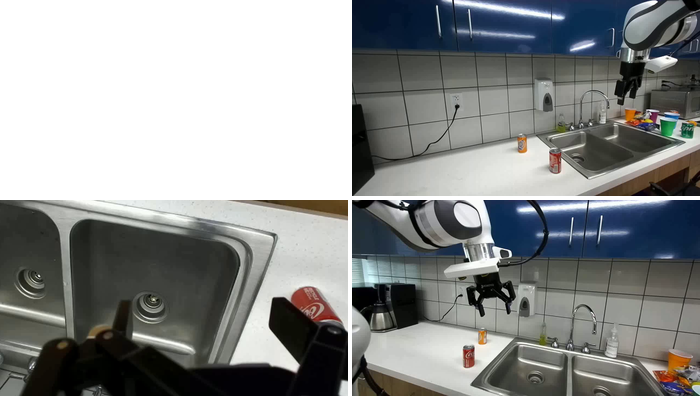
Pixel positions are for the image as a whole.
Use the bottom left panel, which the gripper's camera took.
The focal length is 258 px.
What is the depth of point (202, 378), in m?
0.08
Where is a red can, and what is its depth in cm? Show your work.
Pixel: (310, 304)
Endpoints: (297, 289), (333, 320)
Size in the image = √((333 - 297)² + (320 - 289)²) = 48 px
Actual size ≈ 8.3 cm
Depth = focal length × actual size / size in the image = 258 × 8.3 / 48 = 44.6 cm
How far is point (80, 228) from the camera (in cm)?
57.3
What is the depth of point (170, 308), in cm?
72.7
